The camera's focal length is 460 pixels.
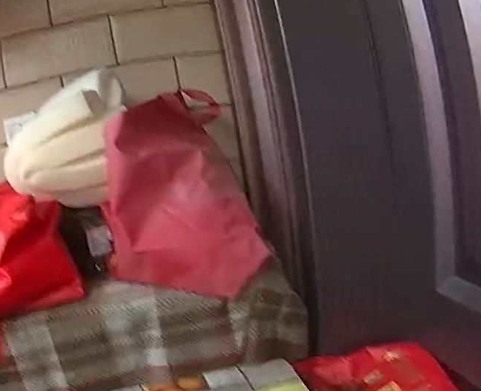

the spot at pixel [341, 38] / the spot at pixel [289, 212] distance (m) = 0.343
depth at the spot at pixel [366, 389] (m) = 0.729
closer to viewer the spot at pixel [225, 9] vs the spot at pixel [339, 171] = spot at pixel [339, 171]
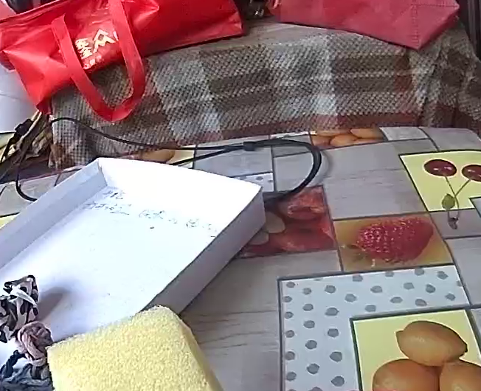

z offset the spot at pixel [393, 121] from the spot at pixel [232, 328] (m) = 0.322
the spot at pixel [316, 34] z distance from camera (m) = 0.665
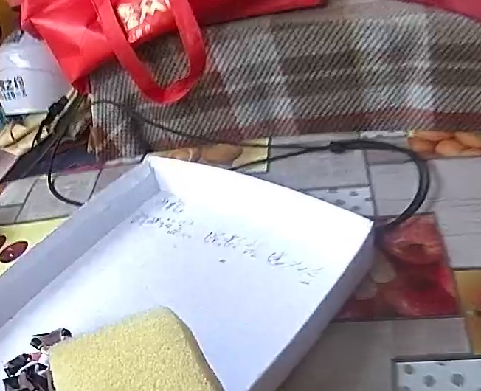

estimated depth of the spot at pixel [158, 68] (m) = 0.609
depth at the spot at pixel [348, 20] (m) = 0.534
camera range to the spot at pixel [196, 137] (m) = 0.677
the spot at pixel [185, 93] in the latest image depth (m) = 0.604
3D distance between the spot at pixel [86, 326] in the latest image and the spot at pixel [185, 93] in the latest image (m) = 0.361
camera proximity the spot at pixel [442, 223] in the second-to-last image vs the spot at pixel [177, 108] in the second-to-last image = spot at pixel [442, 223] in the second-to-last image
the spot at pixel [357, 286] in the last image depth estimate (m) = 0.333
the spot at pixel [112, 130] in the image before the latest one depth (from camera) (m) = 0.775
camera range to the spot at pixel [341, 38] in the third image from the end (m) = 0.778
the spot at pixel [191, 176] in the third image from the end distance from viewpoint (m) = 0.769
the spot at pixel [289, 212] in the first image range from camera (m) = 0.866
